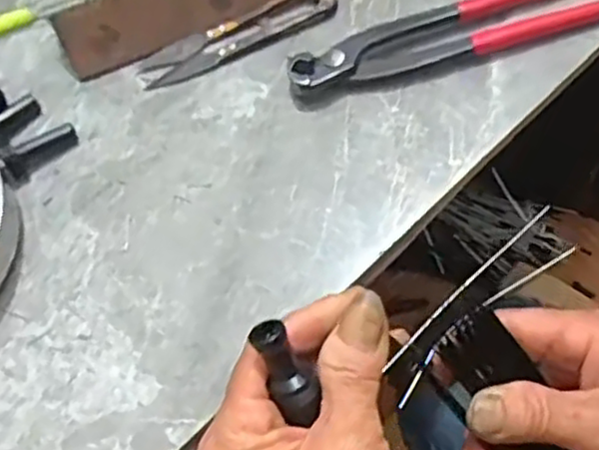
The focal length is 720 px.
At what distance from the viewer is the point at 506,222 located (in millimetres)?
1134

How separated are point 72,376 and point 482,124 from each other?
242 millimetres

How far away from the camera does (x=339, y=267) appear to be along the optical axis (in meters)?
0.357

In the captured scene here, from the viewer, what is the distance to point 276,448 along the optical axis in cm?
25.0

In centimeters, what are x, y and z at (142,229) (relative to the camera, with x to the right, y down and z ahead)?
(-7.8, 0.3, 38.6)

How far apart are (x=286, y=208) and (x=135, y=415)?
12.3 cm

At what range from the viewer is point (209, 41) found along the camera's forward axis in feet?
1.424

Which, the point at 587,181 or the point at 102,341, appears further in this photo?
the point at 587,181

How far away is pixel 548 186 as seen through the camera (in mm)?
1041

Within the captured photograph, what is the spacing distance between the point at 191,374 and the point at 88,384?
47mm

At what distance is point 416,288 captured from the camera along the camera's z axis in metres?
1.148

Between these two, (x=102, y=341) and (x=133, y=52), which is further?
(x=133, y=52)

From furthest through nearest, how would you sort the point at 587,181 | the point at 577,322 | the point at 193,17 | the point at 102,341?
the point at 587,181 > the point at 193,17 > the point at 102,341 > the point at 577,322

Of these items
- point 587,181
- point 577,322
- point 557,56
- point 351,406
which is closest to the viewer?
point 351,406

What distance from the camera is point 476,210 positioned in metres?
1.161

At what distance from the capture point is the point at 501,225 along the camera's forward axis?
1.138 meters

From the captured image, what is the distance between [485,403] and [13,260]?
0.807 ft

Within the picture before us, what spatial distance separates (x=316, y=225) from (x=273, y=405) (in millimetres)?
130

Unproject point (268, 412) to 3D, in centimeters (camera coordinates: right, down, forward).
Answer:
(-1.0, 6.6, 25.6)

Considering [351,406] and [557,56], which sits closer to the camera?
[351,406]

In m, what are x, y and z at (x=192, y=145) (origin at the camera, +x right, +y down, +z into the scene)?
(-0.055, -0.042, 0.406)

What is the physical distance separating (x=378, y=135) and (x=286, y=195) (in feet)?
0.195

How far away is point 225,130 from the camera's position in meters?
0.408
